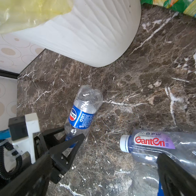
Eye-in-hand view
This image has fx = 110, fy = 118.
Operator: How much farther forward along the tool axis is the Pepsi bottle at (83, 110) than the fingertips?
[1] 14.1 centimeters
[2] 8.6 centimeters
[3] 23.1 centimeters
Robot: [1]
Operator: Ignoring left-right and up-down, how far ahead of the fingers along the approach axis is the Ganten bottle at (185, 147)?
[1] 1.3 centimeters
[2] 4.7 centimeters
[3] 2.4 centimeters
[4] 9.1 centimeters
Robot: [2]
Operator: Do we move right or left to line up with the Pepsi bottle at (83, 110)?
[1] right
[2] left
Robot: [2]
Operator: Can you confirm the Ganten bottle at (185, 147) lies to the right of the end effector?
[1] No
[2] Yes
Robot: [2]
